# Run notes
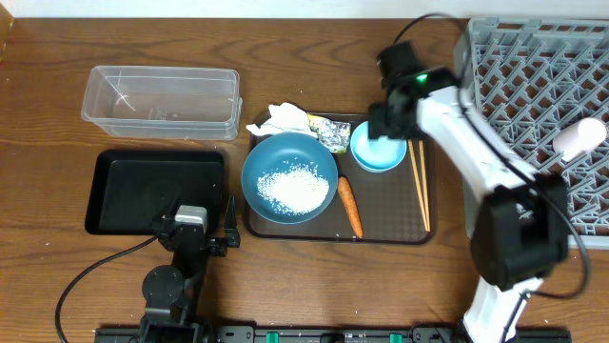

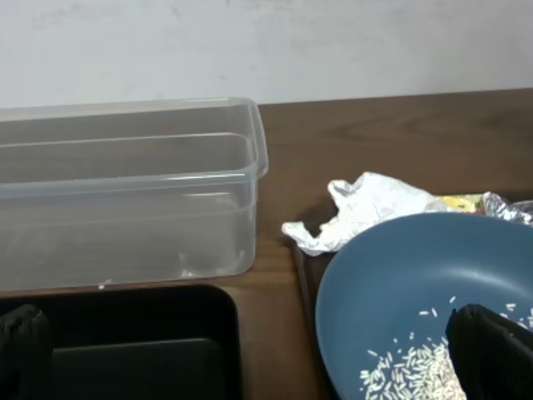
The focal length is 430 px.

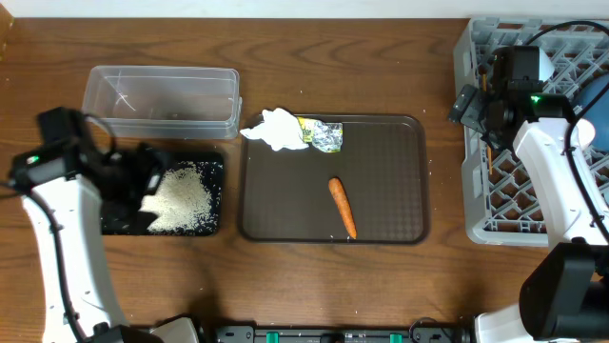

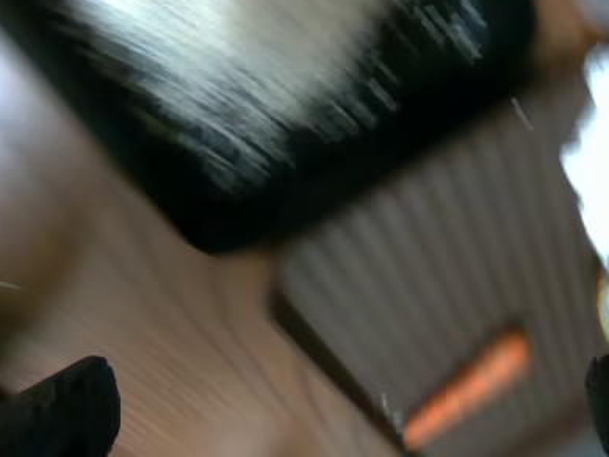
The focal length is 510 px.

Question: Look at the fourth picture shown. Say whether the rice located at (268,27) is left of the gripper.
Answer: yes

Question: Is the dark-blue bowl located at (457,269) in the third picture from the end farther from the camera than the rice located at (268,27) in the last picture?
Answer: yes

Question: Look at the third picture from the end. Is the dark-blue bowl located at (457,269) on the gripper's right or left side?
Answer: right

